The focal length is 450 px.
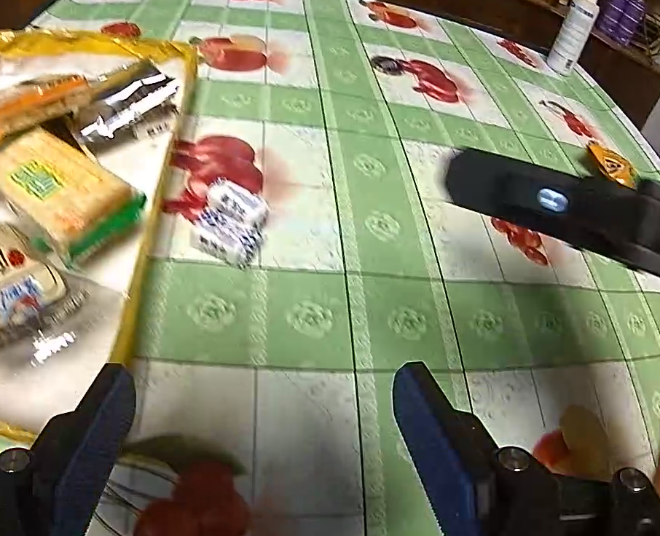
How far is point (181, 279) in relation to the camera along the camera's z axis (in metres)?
0.219

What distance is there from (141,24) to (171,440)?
420 mm

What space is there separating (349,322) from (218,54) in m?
0.292

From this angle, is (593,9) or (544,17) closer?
(593,9)

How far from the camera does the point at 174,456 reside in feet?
0.540

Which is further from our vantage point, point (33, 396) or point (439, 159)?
point (439, 159)

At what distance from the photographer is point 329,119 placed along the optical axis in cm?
33.9

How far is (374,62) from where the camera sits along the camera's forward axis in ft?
1.402

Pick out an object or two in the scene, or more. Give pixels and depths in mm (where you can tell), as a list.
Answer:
- small orange packet [609,164]: 397 mm
- green-and-cream cracker packet [59,199]: 181 mm
- shallow yellow-rimmed tray [158,210]
- worktop [357,328]: 226 mm

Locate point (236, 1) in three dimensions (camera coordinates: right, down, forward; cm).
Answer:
(-10.6, -32.9, 47.7)

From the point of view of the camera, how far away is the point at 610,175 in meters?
0.382

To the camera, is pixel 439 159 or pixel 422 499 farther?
pixel 439 159

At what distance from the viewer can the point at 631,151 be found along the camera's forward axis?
493 mm

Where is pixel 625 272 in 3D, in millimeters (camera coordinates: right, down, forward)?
(251, 6, 319)

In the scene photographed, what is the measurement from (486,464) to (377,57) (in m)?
0.445

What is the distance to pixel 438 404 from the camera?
9.9 centimetres

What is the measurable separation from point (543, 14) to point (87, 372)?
1.601 m

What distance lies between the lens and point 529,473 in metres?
0.075
